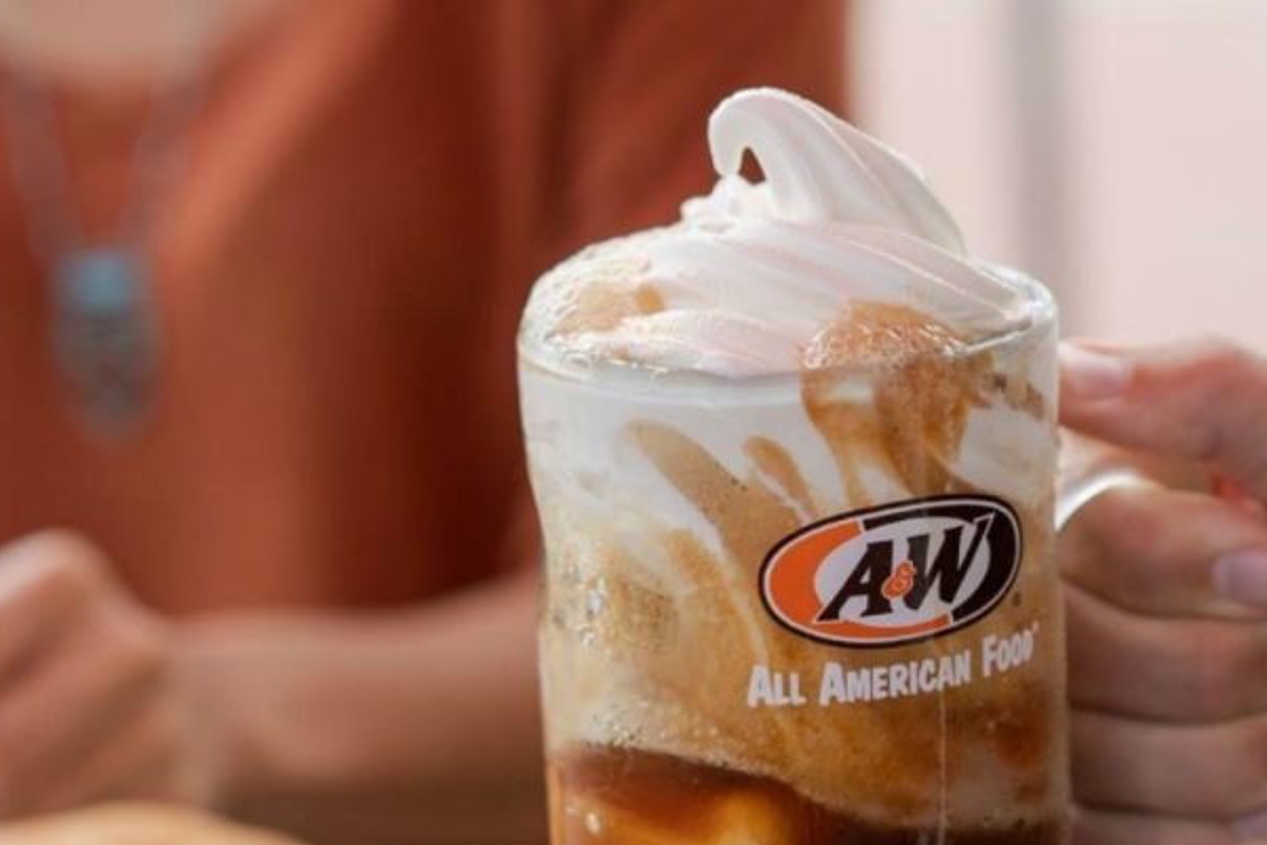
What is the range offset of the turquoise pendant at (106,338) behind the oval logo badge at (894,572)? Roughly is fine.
0.59 m
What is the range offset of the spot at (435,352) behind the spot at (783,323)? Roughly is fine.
0.63 m
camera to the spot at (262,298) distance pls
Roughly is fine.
1.19 m
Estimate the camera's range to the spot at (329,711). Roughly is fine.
1.16 m
